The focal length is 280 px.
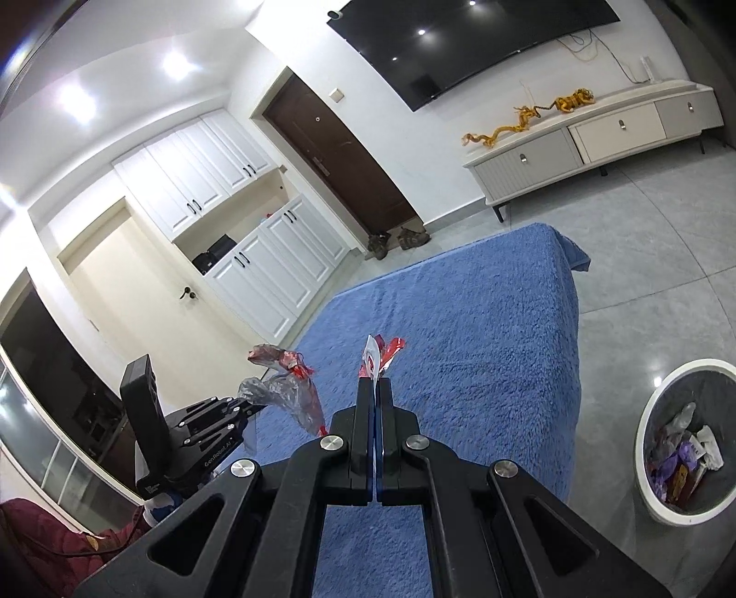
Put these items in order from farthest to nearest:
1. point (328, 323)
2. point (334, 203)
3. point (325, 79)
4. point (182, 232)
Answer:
point (334, 203), point (182, 232), point (325, 79), point (328, 323)

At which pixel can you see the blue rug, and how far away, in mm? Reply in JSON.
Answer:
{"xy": [483, 322], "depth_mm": 343}

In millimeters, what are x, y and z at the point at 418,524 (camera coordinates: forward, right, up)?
(198, 39, -185)

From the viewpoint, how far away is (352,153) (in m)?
2.414

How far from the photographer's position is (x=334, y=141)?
7.843ft

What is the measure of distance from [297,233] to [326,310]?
80.76 inches

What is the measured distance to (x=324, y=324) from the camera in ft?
2.295

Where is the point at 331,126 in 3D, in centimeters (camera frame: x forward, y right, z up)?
(226.5, -40.5, 178.4)

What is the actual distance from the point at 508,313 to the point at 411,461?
0.293 m

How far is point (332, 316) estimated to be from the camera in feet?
2.305

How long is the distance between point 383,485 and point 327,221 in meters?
3.019

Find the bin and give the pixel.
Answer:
(686, 442)

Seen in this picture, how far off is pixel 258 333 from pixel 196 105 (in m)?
2.311

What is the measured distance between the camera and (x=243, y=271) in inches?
84.38

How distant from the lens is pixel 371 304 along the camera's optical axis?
1.978 feet

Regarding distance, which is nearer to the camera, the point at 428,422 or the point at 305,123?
the point at 428,422

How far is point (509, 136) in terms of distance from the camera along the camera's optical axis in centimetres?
121.0

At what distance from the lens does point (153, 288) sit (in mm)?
1710

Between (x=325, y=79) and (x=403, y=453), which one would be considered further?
(x=325, y=79)
